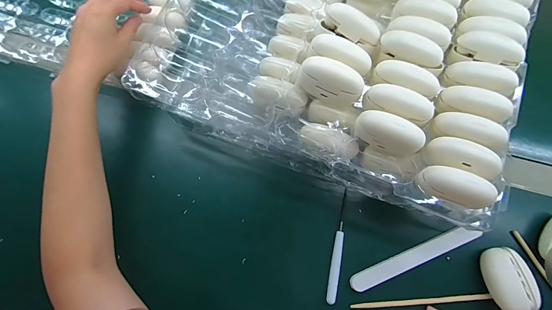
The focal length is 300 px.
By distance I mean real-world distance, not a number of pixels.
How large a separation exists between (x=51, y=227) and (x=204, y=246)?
153 mm

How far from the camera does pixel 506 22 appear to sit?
0.318 meters

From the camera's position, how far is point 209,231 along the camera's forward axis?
1.192ft

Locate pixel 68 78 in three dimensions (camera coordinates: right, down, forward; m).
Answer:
(-0.216, -0.080, 0.305)

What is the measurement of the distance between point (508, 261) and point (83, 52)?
524 mm

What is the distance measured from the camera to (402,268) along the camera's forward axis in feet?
1.170

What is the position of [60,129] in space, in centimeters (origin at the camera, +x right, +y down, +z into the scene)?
(-21.9, -2.6, 29.9)

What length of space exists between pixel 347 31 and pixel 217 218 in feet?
0.872

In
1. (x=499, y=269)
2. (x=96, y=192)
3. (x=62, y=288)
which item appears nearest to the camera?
(x=62, y=288)

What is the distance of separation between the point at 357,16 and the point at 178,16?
24.2cm

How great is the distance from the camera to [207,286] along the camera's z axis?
338 mm

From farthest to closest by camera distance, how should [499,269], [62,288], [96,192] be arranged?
[499,269], [96,192], [62,288]

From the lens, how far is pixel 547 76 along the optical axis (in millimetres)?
491

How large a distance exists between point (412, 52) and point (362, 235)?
0.219 meters

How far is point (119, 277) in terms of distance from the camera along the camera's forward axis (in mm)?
304

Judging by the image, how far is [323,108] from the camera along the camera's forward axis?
1.104 feet

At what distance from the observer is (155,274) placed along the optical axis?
1.074 ft

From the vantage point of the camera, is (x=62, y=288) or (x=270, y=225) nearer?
(x=62, y=288)

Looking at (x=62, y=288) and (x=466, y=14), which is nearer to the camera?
(x=62, y=288)

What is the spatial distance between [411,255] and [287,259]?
0.150 m

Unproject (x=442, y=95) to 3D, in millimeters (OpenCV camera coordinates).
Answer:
(175, -62, 311)

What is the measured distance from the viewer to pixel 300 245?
14.27 inches
